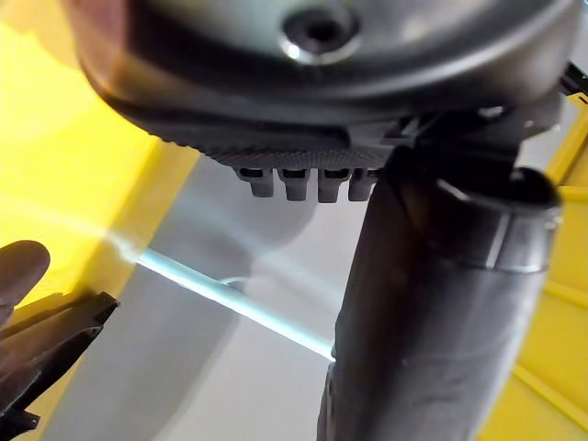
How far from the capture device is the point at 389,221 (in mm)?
54

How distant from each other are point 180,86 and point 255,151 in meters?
0.02

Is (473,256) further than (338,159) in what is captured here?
No

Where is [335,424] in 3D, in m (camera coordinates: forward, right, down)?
(0.073, 0.008, 0.050)

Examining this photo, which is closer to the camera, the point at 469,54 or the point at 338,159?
the point at 469,54

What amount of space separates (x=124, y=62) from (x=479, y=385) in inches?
3.29

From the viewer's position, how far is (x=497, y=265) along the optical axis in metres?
0.04

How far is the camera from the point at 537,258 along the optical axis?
43 millimetres

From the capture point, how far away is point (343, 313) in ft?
0.24

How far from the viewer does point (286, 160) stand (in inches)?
2.99

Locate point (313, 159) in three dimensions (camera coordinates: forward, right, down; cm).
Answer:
(7.3, 0.2, -2.1)

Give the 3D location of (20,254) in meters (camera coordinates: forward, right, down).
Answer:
(0.108, -0.114, 0.007)

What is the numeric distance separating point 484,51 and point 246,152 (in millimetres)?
51

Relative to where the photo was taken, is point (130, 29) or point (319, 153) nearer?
point (130, 29)

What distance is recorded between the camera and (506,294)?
45 mm

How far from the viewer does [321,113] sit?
1.91 inches

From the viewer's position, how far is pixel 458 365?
0.05 m

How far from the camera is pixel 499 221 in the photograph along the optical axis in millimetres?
42

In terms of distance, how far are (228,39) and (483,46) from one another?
0.04 metres
